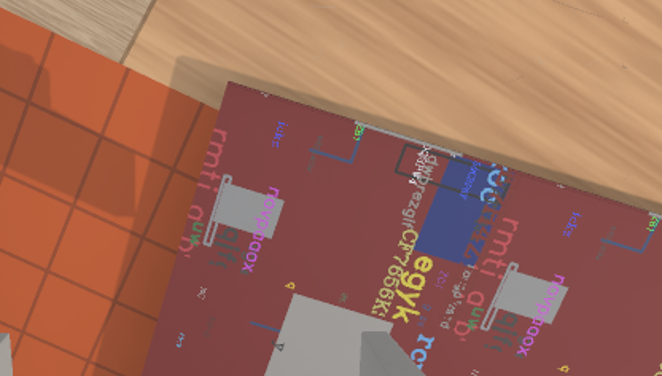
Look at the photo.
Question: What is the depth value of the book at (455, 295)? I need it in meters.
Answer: 0.197 m

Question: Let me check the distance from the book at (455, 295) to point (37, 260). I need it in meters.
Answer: 0.150 m

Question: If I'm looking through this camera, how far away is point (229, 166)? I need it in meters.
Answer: 0.178 m

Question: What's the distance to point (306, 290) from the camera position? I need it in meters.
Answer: 0.189 m

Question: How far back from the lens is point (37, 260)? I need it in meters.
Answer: 0.191 m

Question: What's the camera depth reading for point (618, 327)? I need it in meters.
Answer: 0.207 m

